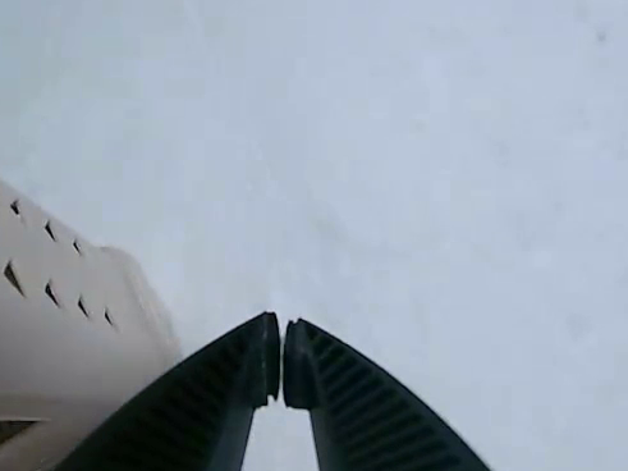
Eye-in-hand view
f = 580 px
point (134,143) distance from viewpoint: 0.25 metres.
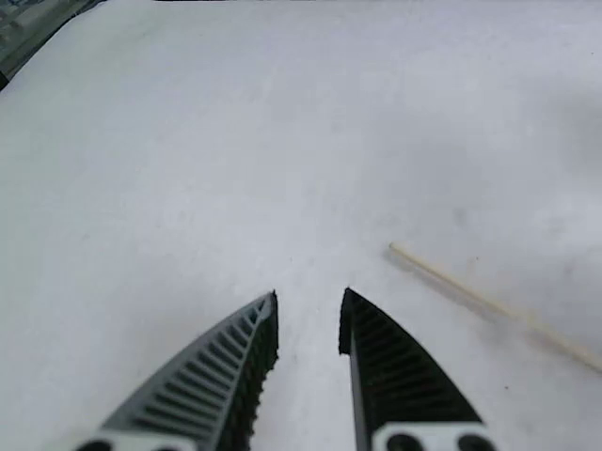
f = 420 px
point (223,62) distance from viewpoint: 0.40 metres.
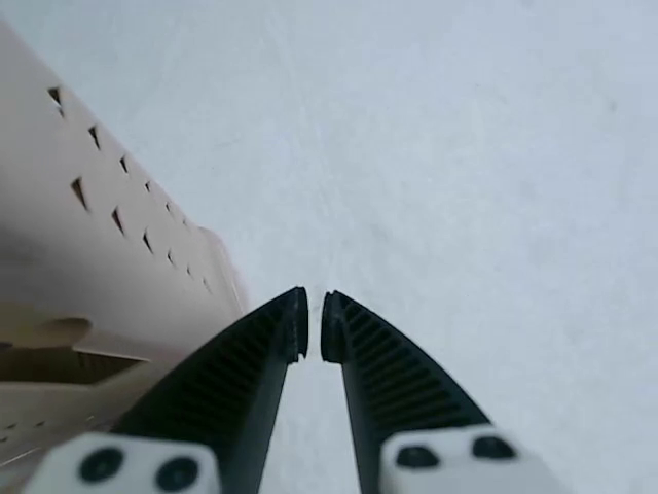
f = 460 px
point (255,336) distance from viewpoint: 0.11 metres.
